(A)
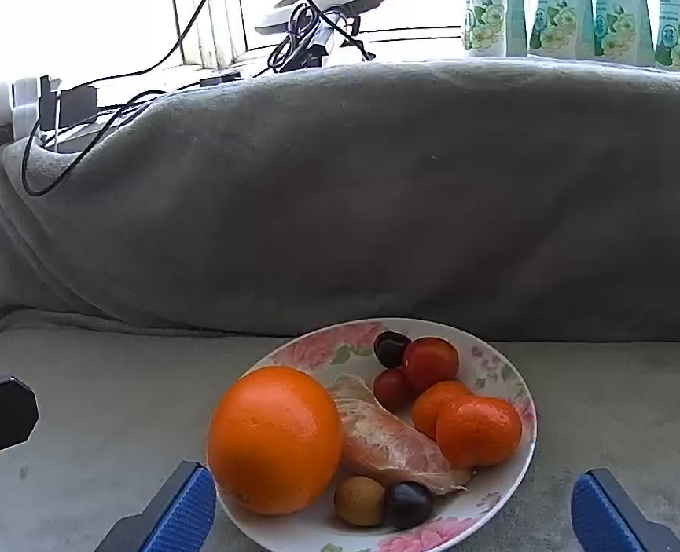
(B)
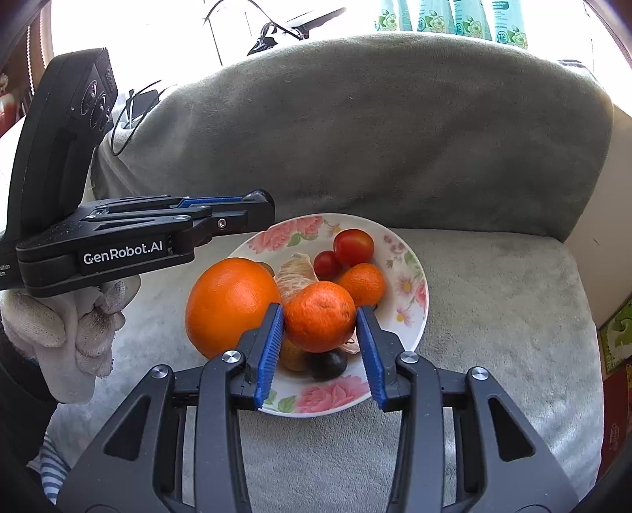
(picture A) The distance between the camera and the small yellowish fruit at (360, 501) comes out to 21 cm.
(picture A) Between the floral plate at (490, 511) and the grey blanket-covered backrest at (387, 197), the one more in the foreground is the floral plate.
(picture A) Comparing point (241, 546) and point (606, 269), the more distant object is point (606, 269).
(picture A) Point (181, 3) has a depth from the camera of 96 cm.
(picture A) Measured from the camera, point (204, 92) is 31 cm away.
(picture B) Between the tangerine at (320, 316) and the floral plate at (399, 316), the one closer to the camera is the tangerine.
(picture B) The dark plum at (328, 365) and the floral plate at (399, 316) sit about 6 cm from each other.
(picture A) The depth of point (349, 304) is 36 cm.
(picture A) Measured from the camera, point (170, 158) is 32 cm away.
